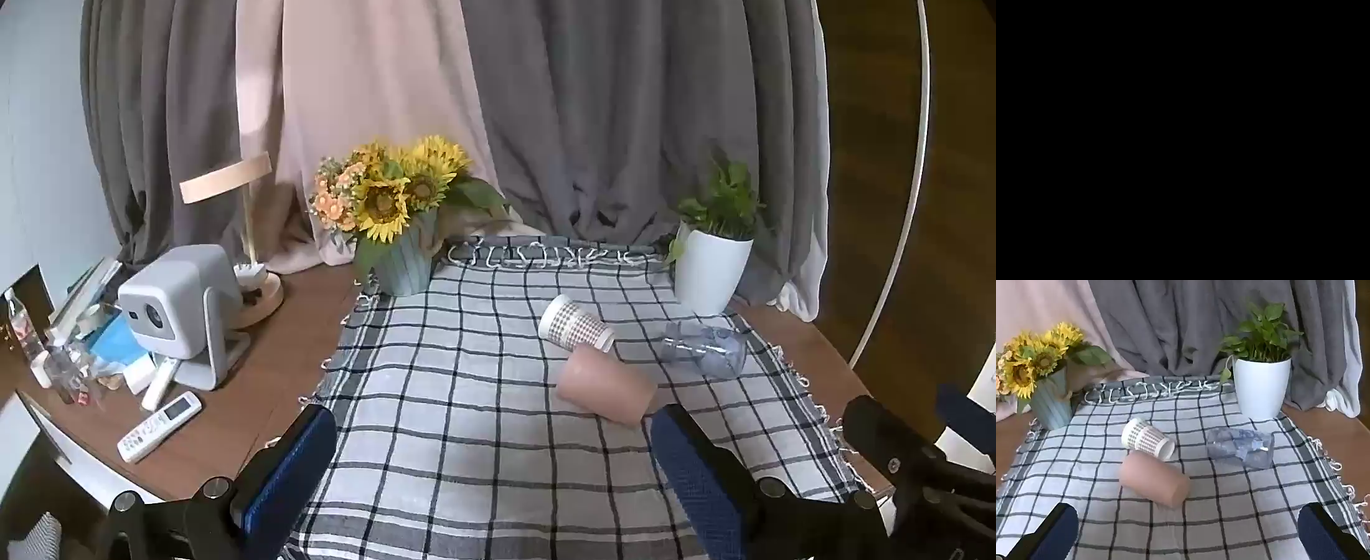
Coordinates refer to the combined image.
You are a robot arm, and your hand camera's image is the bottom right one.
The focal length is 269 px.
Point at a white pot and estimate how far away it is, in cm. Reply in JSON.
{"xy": [1260, 390], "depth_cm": 58.4}
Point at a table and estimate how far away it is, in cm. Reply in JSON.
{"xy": [1354, 460], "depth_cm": 48.4}
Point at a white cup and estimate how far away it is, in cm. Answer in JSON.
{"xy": [1146, 438], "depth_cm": 51.9}
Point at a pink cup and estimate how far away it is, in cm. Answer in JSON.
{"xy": [1154, 479], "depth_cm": 41.7}
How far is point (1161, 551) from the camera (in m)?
0.36
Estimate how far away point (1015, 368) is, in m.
0.51
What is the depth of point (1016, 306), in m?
0.59
